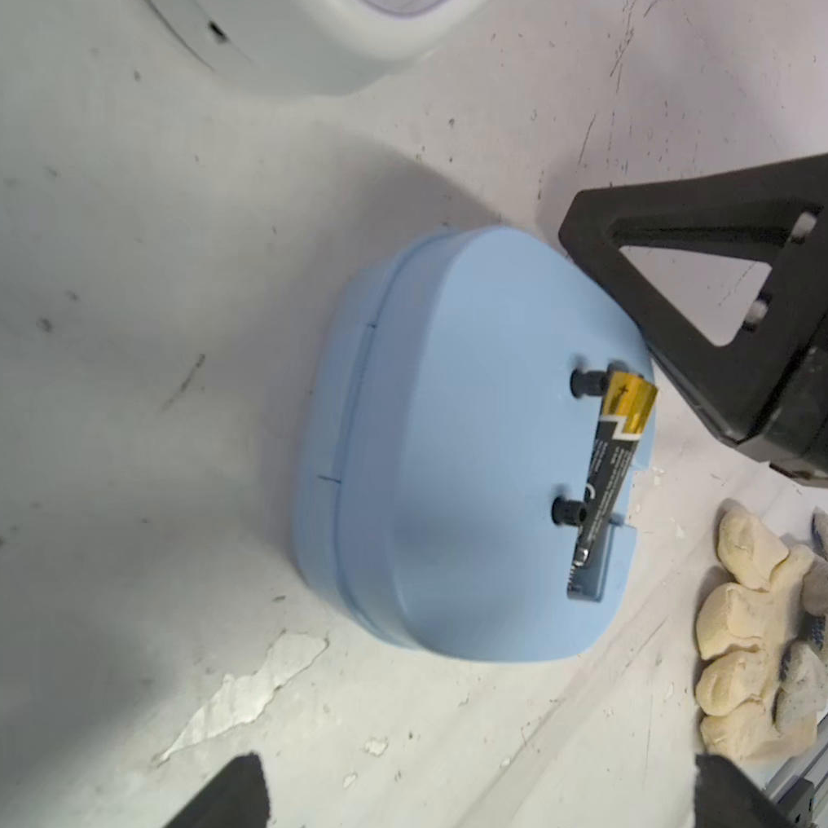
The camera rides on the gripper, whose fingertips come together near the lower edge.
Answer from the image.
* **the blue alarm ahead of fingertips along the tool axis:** 3.8cm
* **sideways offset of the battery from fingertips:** right by 3.2cm
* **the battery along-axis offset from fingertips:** 6.4cm
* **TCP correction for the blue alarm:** left by 0.5cm, up by 4.2cm
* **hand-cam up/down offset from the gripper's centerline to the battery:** up by 2.6cm
